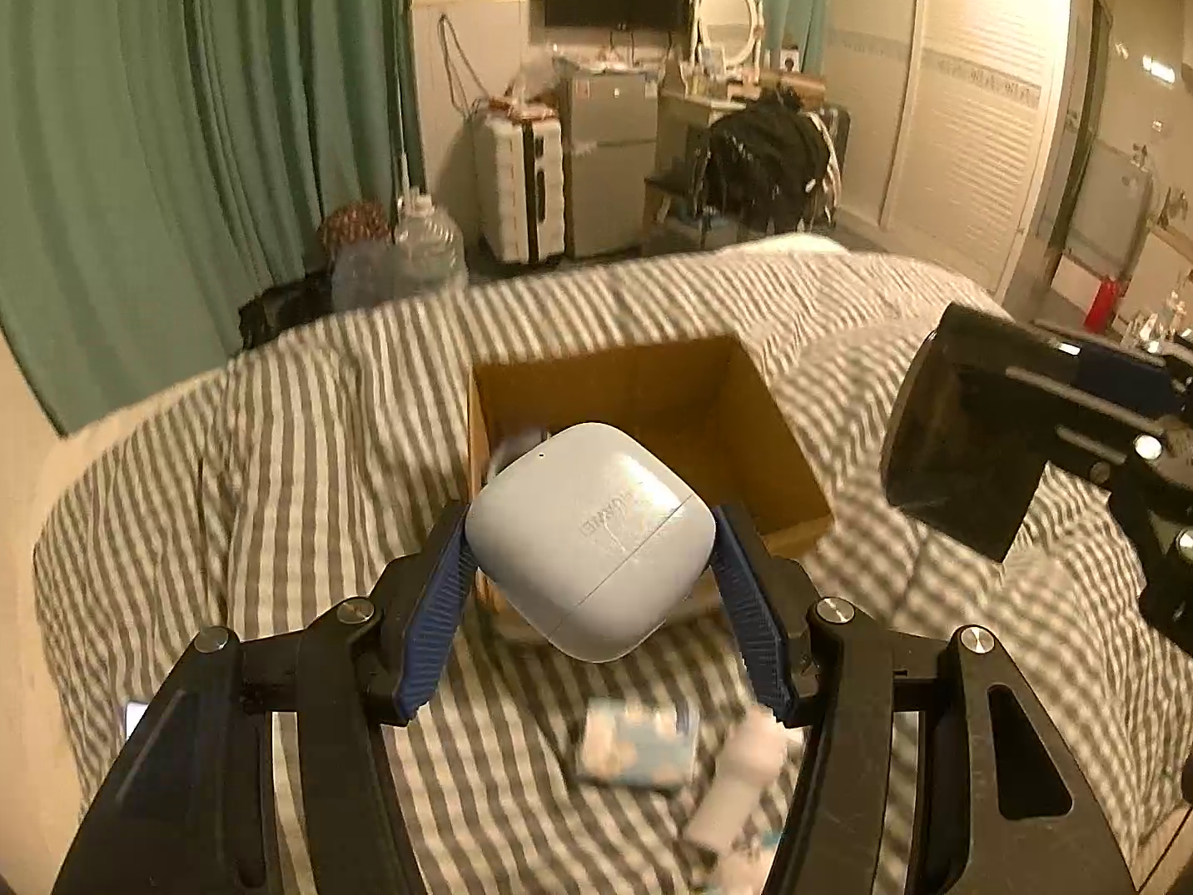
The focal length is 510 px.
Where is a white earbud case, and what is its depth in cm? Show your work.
Pixel: (589, 538)
Edge pixels: (516, 611), (663, 463)
Size in the image = √((663 - 516)² + (611 - 463)²) = 209 px
Actual size ≈ 4.5 cm
Depth = focal length × actual size / size in the image = 510 × 4.5 / 209 = 11.0 cm
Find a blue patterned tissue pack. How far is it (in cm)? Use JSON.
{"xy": [638, 742], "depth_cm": 25.7}
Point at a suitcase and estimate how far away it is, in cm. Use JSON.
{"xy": [522, 196], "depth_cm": 186.5}
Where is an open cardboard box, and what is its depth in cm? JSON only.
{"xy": [697, 396], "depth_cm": 44.3}
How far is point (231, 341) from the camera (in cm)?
152.8
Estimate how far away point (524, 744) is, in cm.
25.1
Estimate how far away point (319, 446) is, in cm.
35.8
